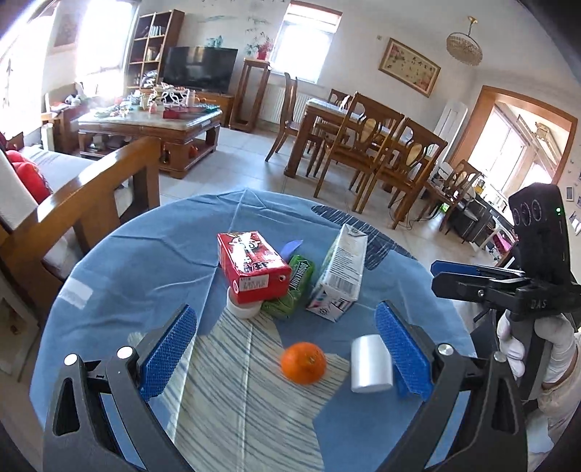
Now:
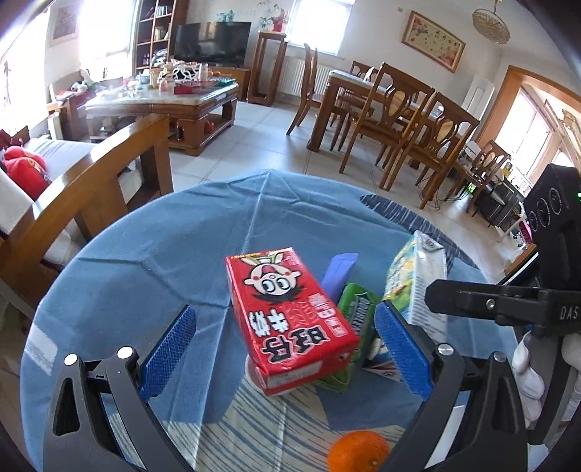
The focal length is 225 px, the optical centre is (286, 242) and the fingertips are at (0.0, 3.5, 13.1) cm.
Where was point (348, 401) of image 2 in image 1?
[296, 329]
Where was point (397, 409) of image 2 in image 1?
[333, 341]
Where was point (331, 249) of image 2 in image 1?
[286, 238]
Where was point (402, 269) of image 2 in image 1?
[333, 248]
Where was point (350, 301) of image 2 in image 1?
[295, 264]
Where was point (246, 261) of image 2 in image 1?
[230, 235]
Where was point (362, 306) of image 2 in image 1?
[302, 267]
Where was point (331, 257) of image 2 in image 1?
[287, 242]
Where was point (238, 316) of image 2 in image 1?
[224, 263]
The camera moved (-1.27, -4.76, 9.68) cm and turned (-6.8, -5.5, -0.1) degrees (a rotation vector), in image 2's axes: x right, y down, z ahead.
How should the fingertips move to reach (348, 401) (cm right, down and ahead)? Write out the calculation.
In image 1: (296, 329)
Lens distortion: too large to triangulate
Estimated depth: about 12.0 cm
Right of the camera: about 4.2 cm
Down from the camera: about 10.7 cm
Offset = (right, down, depth) - fingertips = (4.2, 10.7, 12.0) - (0.0, 3.5, 13.1) = (4.2, 7.2, -1.1) cm
Would closing now pinch that exact spot? no
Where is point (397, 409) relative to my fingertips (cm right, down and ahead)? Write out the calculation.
In image 1: (333, 341)
Lens distortion: too large to triangulate
Estimated depth: about 11.8 cm
Right of the camera: about 8.3 cm
Down from the camera: about 12.5 cm
Offset = (right, down, depth) - fingertips = (8.3, 12.5, 11.8) - (0.0, 3.5, 13.1) = (8.3, 9.0, -1.3) cm
Would closing now pinch that exact spot? no
